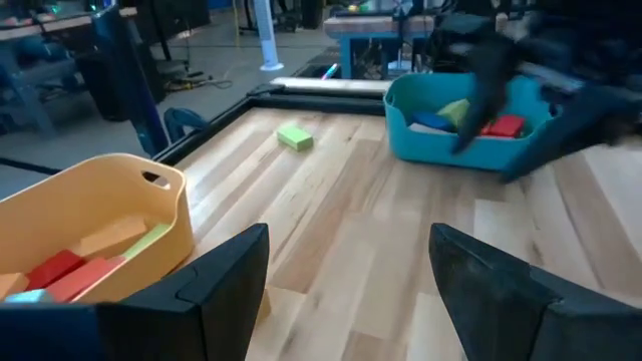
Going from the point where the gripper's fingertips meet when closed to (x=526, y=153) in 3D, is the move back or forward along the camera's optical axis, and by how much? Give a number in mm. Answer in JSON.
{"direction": "forward", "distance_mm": 103}

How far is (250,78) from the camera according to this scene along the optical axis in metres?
3.531

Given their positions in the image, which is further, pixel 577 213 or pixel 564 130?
pixel 577 213

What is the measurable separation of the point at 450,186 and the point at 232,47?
5.014 meters

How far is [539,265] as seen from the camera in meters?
0.282

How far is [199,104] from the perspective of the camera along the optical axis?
3030mm

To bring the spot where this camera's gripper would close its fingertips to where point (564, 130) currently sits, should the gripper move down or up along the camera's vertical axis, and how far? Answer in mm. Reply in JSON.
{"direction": "up", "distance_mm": 52}

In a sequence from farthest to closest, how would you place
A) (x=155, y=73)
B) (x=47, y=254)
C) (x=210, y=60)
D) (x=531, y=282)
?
(x=210, y=60), (x=155, y=73), (x=47, y=254), (x=531, y=282)

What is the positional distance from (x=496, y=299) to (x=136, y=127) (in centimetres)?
203.4

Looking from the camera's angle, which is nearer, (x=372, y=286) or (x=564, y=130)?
(x=564, y=130)

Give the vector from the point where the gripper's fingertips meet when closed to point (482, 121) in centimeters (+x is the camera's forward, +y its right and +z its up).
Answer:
(13.4, 10.9, 6.5)

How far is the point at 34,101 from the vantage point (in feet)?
9.187

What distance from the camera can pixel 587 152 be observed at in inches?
16.60

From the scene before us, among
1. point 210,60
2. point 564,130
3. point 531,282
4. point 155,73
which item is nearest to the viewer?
point 531,282

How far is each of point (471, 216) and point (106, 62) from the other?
1.858m

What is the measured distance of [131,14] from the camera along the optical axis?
3426 mm

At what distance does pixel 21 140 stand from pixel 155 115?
194.1 centimetres

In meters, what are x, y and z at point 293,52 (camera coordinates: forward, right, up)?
(4.057, -0.371, 1.637)

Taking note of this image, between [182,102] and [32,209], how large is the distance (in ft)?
10.273

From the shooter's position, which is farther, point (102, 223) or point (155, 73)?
point (155, 73)

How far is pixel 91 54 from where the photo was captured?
112.98 inches

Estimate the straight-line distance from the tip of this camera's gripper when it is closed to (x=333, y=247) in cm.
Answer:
21.6

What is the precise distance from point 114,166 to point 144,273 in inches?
5.33

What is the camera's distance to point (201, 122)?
21.17 inches

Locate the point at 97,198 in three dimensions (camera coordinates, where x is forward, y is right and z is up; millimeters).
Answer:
(344, -241, -16)

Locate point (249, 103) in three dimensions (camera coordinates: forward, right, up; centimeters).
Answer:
(64.0, -14.5, 15.7)

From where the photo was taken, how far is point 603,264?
278mm
